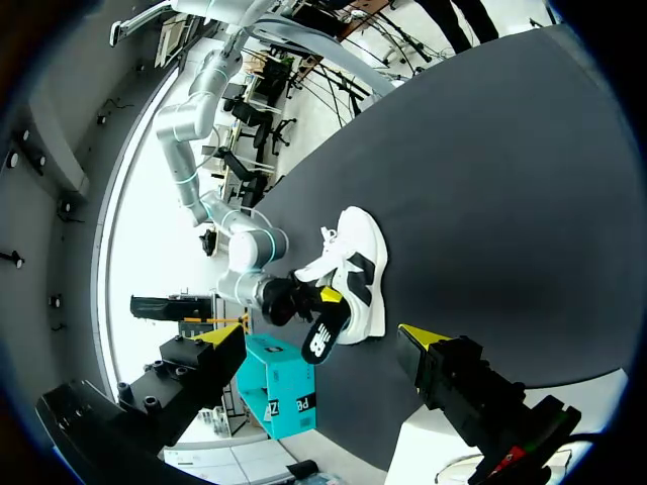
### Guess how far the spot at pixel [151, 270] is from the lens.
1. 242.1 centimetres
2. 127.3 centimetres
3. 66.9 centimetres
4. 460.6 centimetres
1

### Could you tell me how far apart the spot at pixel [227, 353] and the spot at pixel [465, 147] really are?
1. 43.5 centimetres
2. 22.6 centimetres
1

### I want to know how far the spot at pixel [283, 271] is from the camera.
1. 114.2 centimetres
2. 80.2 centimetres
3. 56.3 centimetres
2

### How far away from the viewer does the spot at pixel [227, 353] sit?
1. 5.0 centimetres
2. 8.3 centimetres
2

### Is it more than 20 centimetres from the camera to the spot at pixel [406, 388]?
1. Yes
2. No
1

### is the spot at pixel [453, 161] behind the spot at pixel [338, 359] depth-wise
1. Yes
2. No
2

